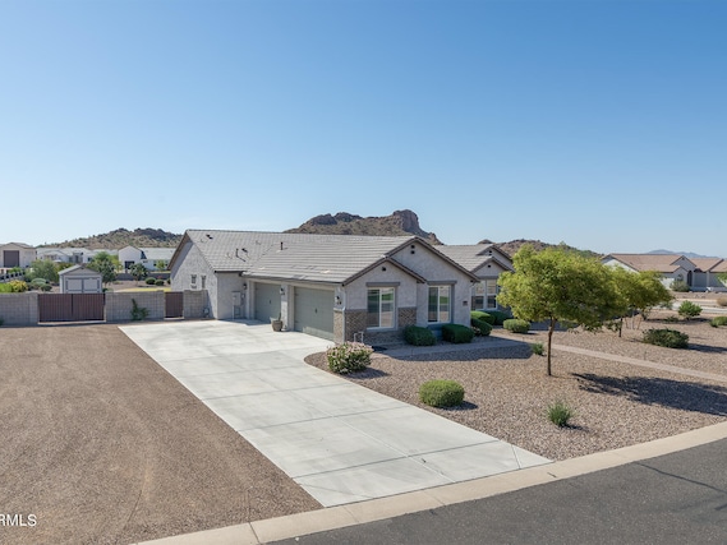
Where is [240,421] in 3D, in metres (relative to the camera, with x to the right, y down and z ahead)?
(-2.90, 3.54, 12.48)

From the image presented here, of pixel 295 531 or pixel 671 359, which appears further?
pixel 671 359

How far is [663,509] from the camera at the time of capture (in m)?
8.47

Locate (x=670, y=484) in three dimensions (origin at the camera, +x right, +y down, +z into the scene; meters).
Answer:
(5.42, 3.76, 9.50)

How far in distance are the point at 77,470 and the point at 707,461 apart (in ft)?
39.5

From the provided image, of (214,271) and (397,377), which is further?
(214,271)

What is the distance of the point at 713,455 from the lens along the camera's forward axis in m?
11.1

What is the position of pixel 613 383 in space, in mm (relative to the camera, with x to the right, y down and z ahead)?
(8265, 3678, 17690)

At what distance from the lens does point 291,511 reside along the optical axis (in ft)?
26.7

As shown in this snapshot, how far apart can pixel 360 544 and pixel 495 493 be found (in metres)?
2.84

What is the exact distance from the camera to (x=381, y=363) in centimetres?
1981

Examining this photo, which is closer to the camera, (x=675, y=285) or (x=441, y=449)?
(x=441, y=449)

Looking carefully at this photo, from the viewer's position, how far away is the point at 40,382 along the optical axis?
15846mm

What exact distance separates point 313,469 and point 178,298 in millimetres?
25185

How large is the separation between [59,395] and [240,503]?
29.1 ft

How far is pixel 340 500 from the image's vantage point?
8.54 m

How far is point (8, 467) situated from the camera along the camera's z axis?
30.7 ft

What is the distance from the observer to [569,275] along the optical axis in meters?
17.0

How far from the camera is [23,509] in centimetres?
784

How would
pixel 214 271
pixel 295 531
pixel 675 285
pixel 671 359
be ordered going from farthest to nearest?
pixel 675 285 → pixel 214 271 → pixel 671 359 → pixel 295 531

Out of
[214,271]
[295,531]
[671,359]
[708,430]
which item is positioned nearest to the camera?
[295,531]

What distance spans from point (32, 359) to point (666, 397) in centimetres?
2152

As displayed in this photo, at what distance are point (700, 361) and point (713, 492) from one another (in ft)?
48.4
